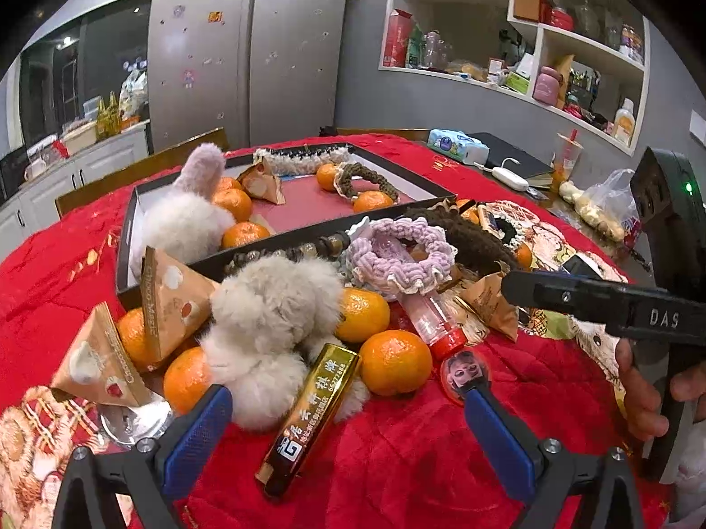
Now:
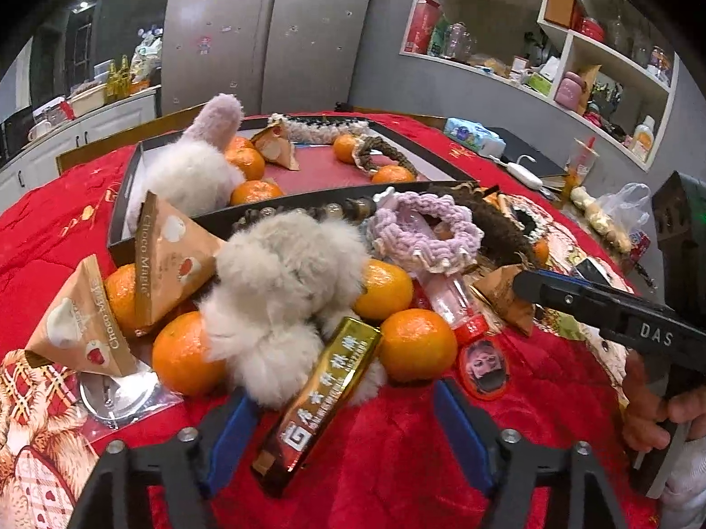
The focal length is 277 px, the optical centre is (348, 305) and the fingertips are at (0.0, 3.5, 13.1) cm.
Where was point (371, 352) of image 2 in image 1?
[351, 372]
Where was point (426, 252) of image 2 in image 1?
[399, 275]
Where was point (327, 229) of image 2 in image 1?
[303, 268]
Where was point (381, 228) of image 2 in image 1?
[358, 258]
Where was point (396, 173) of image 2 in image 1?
[374, 199]
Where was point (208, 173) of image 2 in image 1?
[198, 224]
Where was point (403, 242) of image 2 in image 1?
[378, 269]
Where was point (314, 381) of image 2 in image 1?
[302, 401]
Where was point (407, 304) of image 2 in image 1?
[384, 326]
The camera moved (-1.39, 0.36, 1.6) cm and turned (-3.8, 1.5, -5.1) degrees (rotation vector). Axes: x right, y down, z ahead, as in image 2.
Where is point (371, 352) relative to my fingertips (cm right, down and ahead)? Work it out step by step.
In image 1: (351, 372)
Lens distortion: small
Without the rotation = (351, 372) rotated by (3.8, -1.5, 5.1) degrees = (339, 353)
Shift in x = 339 - 371 = -32 px
Pixels from centre = 339 - 348 = -9 px
Depth = (focal length × move right - pixels from centre × move ahead) / shift = (277 × (-1.39) - (-9) × 1.6) / (-32) = (-385.03 - (-14.4)) / (-32) = -370.63 / (-32) = 11.6 cm
Right of the camera = (x - centre x) × depth / focal length = (371 - 348) × 11.6 / 277 = 1.0 cm
Down from the camera = (y - centre y) × depth / focal length = (352 - 305) × 11.6 / 277 = 2.0 cm
Offset = (right, down, depth) - fingertips = (1.0, 2.0, 11.6) - (0.0, 3.5, 13.1) = (1.0, -1.5, -1.5) cm
If I closed now, would that point be between the fingertips? no
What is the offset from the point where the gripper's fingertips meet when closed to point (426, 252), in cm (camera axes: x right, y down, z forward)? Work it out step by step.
In image 1: (399, 275)
Lens distortion: small
Without the rotation = (399, 275) rotated by (3.8, -1.5, 5.1) degrees = (395, 261)
Shift in x = 395 - 426 = -31 px
Pixels from centre = 395 - 348 = 47 px
Depth = (focal length × move right - pixels from centre × move ahead) / shift = (277 × (-1.39) - 47 × 1.6) / (-31) = (-385.03 - 75.2) / (-31) = -460.23 / (-31) = 14.8 cm
Right of the camera ≈ 4.4 cm
Down from the camera ≈ -3.0 cm
Offset = (right, down, depth) - fingertips = (4.4, -3.0, 14.8) - (0.0, 3.5, 13.1) = (4.4, -6.5, 1.7) cm
If I closed now, would that point be between the fingertips? no
